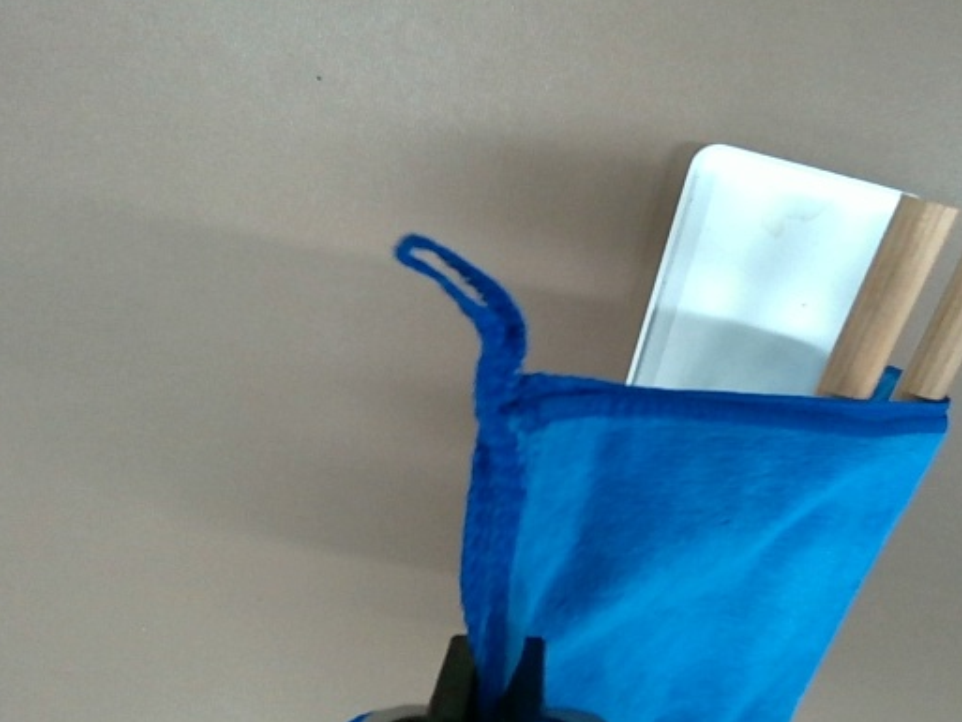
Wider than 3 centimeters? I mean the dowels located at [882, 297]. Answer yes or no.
No.

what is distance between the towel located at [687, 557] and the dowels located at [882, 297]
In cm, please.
9.2 centimeters.

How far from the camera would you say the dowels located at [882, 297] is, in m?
0.200 meters.

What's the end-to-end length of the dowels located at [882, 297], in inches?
2.2 inches.

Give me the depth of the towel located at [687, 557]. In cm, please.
21.7 centimeters.

